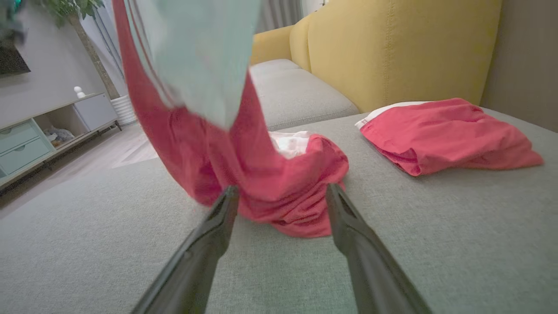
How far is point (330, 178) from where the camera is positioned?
239 mm

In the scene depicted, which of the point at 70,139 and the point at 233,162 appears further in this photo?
the point at 70,139

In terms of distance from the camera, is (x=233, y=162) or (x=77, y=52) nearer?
(x=233, y=162)

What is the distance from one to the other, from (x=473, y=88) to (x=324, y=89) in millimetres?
445

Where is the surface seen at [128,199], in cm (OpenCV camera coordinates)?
(-24.1, 4.0, 34.0)

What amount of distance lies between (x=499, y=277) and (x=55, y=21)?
4.118m

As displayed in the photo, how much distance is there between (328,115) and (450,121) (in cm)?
40.7

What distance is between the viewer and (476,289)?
5.83 inches

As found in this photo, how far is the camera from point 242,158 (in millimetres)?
211

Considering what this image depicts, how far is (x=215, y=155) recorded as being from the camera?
194mm

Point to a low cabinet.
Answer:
[43,126]

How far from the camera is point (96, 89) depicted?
2.893 metres

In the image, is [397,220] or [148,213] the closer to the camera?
[397,220]

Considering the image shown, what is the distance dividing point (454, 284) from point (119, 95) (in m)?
3.885

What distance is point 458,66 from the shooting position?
532 millimetres

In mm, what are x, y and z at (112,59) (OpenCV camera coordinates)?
(-2613, -1812, 3278)

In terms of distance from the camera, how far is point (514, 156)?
9.00 inches

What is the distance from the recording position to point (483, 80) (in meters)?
0.555
